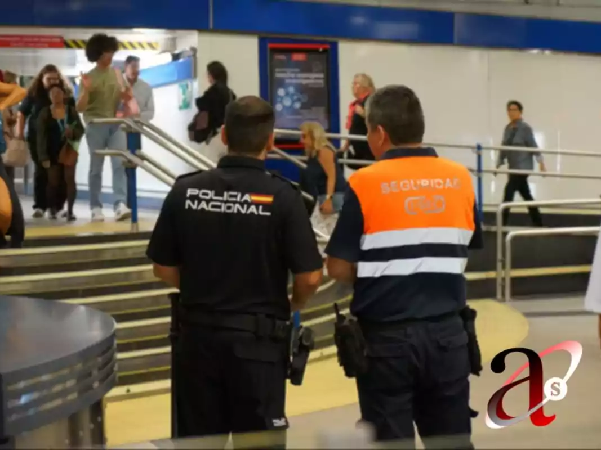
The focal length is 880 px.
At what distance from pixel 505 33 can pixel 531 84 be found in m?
0.77

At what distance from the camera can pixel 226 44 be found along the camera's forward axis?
9.67 meters

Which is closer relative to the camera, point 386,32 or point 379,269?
point 379,269

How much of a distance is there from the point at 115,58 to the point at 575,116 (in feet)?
19.9

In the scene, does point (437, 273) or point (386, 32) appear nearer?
point (437, 273)

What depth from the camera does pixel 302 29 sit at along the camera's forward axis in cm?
1000

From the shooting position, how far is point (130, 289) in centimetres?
565

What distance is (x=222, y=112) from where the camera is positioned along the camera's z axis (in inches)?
328

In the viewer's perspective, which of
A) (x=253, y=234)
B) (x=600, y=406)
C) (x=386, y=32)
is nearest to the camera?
(x=253, y=234)

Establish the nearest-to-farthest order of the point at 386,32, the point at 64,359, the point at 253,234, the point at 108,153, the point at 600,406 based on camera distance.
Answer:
the point at 64,359
the point at 253,234
the point at 600,406
the point at 108,153
the point at 386,32

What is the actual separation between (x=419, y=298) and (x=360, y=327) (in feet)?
0.61

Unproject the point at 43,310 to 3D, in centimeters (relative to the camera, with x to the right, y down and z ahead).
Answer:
(-80, 27, 276)

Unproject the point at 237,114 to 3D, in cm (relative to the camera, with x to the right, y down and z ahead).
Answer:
(-18, -32, 257)

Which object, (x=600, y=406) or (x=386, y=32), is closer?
(x=600, y=406)

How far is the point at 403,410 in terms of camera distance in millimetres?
2387

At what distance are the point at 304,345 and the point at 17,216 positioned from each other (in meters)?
2.45

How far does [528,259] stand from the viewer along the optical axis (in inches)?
337

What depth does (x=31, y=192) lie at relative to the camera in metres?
11.4

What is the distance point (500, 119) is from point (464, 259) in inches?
360

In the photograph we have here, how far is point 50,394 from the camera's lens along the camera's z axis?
205cm

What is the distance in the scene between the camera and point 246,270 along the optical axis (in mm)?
2539

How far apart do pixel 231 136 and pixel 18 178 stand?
30.2 ft

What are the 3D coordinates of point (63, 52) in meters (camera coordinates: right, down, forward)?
(-2.63, -1.92, 9.84)
